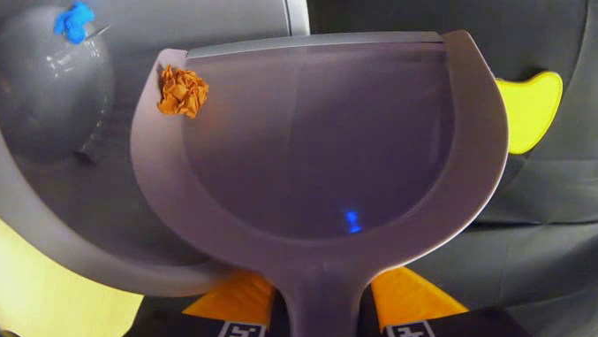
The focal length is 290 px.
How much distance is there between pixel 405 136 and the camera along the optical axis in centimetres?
15.0

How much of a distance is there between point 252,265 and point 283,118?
9.4 centimetres

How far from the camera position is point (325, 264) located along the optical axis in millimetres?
123

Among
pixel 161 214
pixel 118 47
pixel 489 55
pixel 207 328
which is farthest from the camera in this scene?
pixel 489 55

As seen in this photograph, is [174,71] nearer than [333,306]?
No

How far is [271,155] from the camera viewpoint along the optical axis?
0.528 feet

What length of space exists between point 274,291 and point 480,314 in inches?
3.15

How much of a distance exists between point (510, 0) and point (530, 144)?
1.103ft

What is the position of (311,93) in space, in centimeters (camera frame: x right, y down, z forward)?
(0.7, -5.0, 16.2)

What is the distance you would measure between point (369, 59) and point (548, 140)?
54.1 cm

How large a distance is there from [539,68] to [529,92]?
2.14 inches

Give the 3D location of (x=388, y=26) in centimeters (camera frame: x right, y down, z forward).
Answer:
(14.3, -25.6, 38.7)

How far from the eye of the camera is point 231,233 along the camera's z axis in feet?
0.466

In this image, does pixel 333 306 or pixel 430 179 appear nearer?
pixel 333 306

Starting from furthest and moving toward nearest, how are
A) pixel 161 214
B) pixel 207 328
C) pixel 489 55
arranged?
1. pixel 489 55
2. pixel 161 214
3. pixel 207 328

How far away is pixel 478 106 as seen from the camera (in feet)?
0.433

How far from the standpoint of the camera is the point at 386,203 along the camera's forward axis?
0.146 meters

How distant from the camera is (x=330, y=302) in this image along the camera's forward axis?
0.337ft

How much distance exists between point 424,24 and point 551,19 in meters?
0.233

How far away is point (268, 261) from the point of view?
124 millimetres

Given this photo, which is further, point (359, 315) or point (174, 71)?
point (174, 71)

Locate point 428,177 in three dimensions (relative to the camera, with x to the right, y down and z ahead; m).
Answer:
(0.071, 0.007, 0.145)

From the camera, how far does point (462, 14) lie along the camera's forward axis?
0.316m
